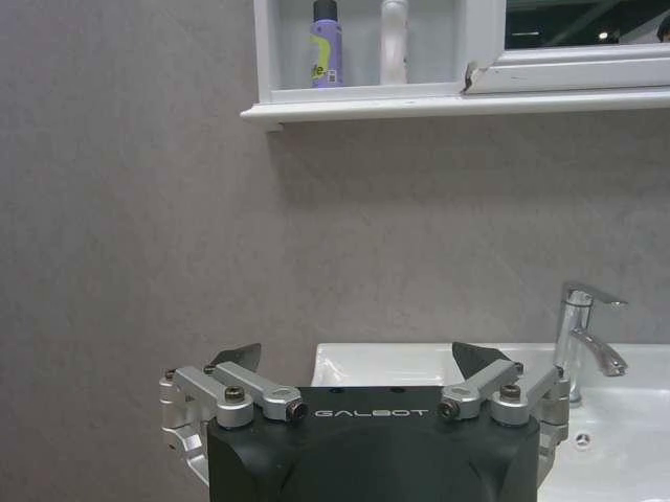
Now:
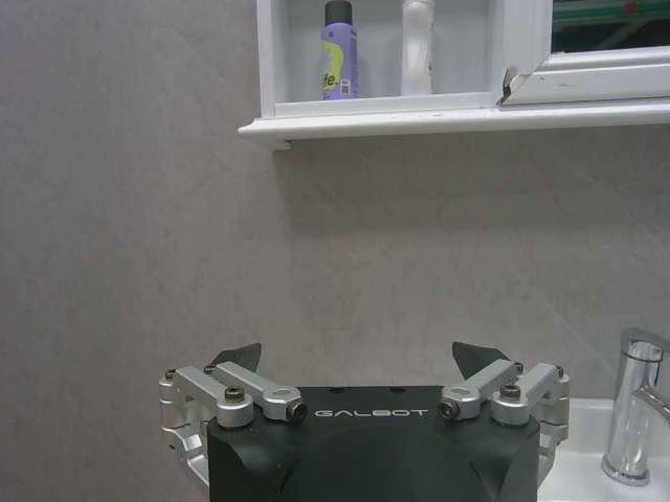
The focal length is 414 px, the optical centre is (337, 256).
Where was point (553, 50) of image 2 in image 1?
[506, 48]
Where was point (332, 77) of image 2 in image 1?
[320, 68]
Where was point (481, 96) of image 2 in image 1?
[447, 86]
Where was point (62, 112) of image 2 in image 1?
[68, 95]
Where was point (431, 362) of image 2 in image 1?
[407, 316]
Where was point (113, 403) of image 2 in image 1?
[122, 363]
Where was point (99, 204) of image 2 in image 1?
[106, 181]
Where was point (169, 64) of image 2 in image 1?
[169, 52]
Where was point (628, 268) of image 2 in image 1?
[570, 232]
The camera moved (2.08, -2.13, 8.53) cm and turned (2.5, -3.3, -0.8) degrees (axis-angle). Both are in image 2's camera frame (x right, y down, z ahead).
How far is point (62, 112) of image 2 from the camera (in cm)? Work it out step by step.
Match in image 1: (68, 95)
Lens distortion: small
With the camera's turn undone = (68, 95) rotated by (-2.5, 3.3, 0.8) degrees = (107, 117)
Disparity in x = 107 - 62 = 45 px
Pixels from centre = 107 - 337 = -230 px
Depth = (focal length × move right - pixels from centre × move ahead) / disparity = (414 × 2.08 - (-230) × 8.53) / 45 = (861.12 - (-1961.9)) / 45 = 2823.02 / 45 = 62.7 cm
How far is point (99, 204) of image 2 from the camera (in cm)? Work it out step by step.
Match in image 1: (106, 181)
Lens distortion: small
With the camera's turn undone = (106, 181) rotated by (-2.5, 3.3, 0.8) degrees = (139, 199)
Disparity in x = 139 - 99 = 40 px
Pixels from centre = 139 - 337 = -198 px
Depth = (focal length × move right - pixels from centre × move ahead) / disparity = (414 × 2.08 - (-198) × 8.53) / 40 = (861.12 - (-1688.94)) / 40 = 2550.06 / 40 = 63.8 cm
